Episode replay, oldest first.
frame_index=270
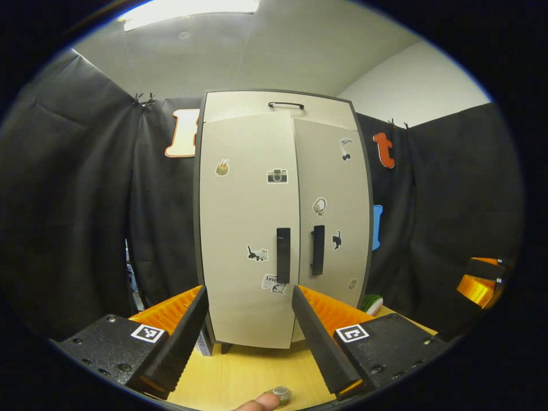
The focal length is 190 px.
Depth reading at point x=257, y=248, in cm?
40.5 cm

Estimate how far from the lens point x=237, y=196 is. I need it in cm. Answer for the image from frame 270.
41.7 cm

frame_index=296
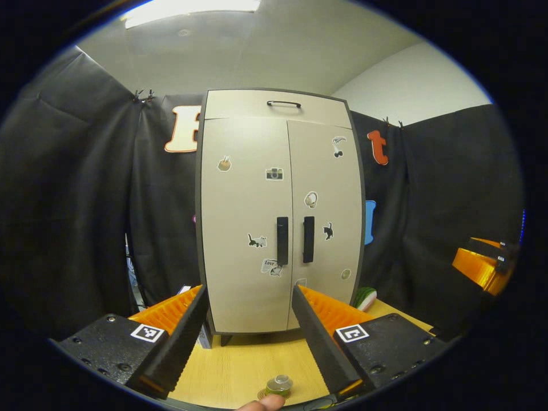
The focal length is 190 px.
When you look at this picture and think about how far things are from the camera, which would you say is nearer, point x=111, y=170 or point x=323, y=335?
point x=323, y=335

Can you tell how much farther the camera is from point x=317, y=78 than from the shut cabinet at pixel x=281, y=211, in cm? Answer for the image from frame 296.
113.0 cm

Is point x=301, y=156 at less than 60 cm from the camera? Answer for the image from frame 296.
yep

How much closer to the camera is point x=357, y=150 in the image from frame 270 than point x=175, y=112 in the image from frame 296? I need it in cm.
23.3 cm

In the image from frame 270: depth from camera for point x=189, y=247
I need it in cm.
74.7 cm

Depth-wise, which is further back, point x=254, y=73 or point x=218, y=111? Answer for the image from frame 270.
point x=254, y=73

